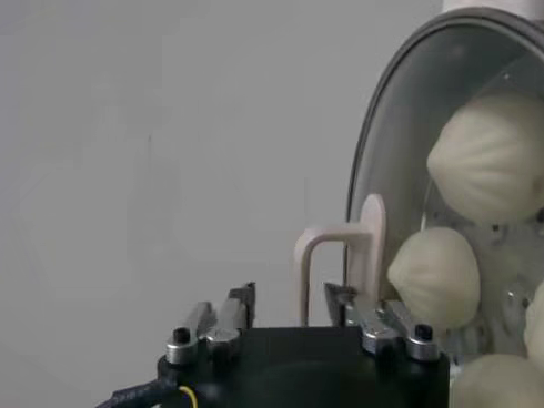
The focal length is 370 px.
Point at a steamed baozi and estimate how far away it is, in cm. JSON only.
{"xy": [496, 142], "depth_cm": 19.3}
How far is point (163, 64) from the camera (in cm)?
50.1
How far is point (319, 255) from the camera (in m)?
0.536
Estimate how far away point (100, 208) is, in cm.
52.0
